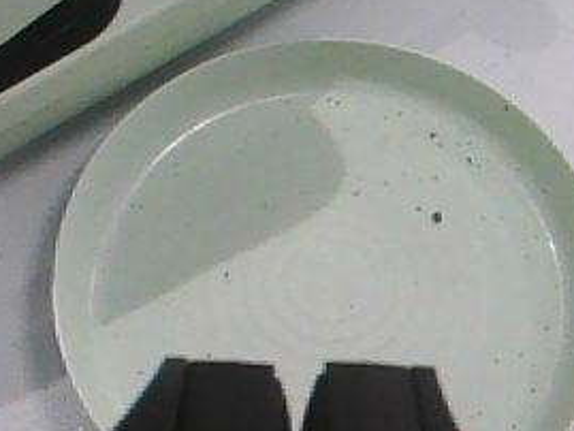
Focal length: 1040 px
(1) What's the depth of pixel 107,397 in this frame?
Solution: about 33.4 cm
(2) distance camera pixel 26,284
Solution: about 36.8 cm
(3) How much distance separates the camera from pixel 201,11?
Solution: about 36.8 cm
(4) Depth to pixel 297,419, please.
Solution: about 33.8 cm
